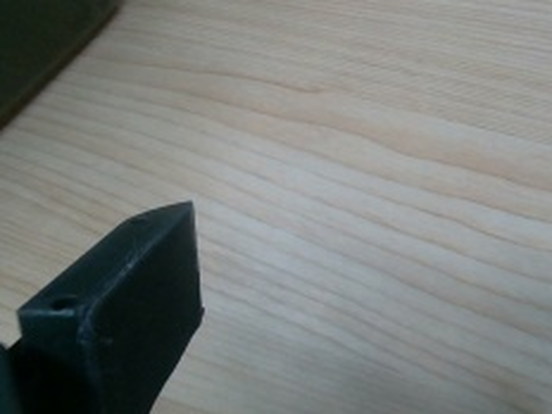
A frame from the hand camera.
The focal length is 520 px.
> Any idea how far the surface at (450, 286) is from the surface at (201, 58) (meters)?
About 0.137 meters.
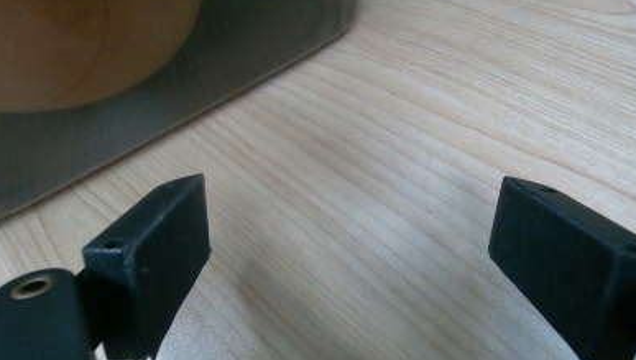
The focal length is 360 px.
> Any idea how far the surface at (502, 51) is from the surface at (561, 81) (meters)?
About 0.026 meters.
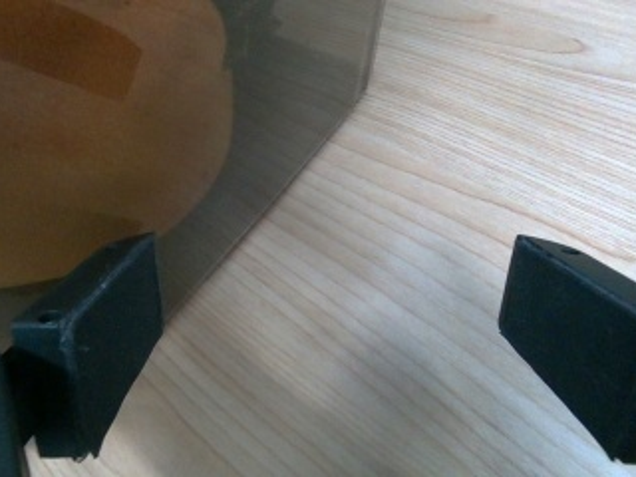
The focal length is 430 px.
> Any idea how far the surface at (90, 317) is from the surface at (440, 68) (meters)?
About 0.177 meters.
